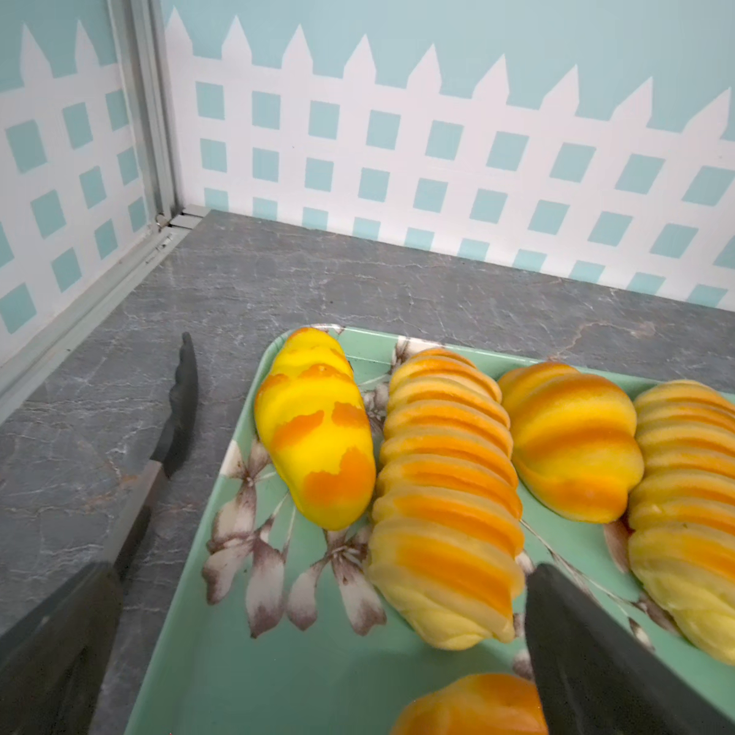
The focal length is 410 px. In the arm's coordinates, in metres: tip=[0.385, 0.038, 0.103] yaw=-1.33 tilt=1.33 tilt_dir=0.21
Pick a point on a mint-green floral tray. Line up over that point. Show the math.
Mint-green floral tray: pixel (282, 652)
Spot straight below the gripper: (290, 701)
Error right in the picture ≈ -0.005 m
Error up in the picture ≈ 0.015 m
Picture right, in the arm's axes = (cos(yaw), sin(yaw)) = (cos(-1.33), sin(-1.33)) = (0.238, -0.971)
Picture up, in the arm's axes = (-sin(yaw), cos(yaw)) = (0.971, 0.238)
Move = error right × picture right + error up × picture up = -0.005 × (0.238, -0.971) + 0.015 × (0.971, 0.238) = (0.013, 0.008) m
New position = tip + move = (0.385, 0.038) + (0.013, 0.008) = (0.398, 0.046) m
Length of the move = √(0.013² + 0.008²) = 0.015 m
Lined up already (within 0.02 m)? 0.015 < 0.02, so yes
